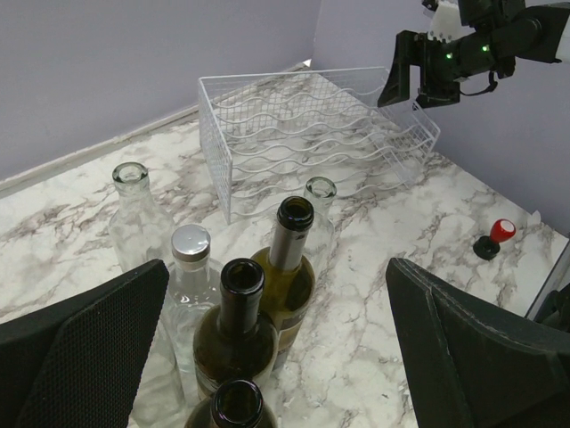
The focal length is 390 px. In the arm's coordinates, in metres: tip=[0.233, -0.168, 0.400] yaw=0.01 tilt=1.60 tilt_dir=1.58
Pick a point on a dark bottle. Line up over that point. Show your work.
Dark bottle: at (234, 409)
Spot straight below the gripper: below the picture
Gap right in the picture ~ -0.010 m
Gap up in the picture ~ -0.024 m (measured in the arm's xy plane; from this camera angle, the point appears above the landing spot)
Picture right, in the arm's axes = (cos(yaw), sin(yaw)) = (cos(0.01), sin(0.01)) = (1.000, 0.010)
Picture up, in the arm's axes = (-sin(yaw), cos(yaw)) = (-0.010, 1.000)
Move = gap right * picture right + gap up * picture up = -0.010 * (1.000, 0.010) + (-0.024) * (-0.010, 1.000) = (-0.010, -0.024) m
Goal = tip + move = (0.233, -0.168) + (-0.010, -0.024) = (0.223, -0.192) m
Distance to move = sqrt((-0.010)**2 + (-0.024)**2) = 0.026 m
Lined up already (within 0.02 m)? 0.026 >= 0.02, so no
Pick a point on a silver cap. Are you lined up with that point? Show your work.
Silver cap: at (190, 241)
Spot straight below the gripper: below the picture
Gap right in the picture ~ -0.060 m
Gap up in the picture ~ 0.123 m
Picture right, in the arm's axes = (cos(yaw), sin(yaw)) = (cos(0.01), sin(0.01)) = (1.000, 0.010)
Picture up, in the arm's axes = (-sin(yaw), cos(yaw)) = (-0.010, 1.000)
Move = gap right * picture right + gap up * picture up = -0.060 * (1.000, 0.010) + 0.123 * (-0.010, 1.000) = (-0.061, 0.122) m
Goal = tip + move = (0.233, -0.168) + (-0.061, 0.122) = (0.172, -0.046) m
Distance to move = sqrt((-0.061)**2 + 0.122**2) = 0.136 m
Lined up (within 0.02 m)? 0.136 >= 0.02, so no
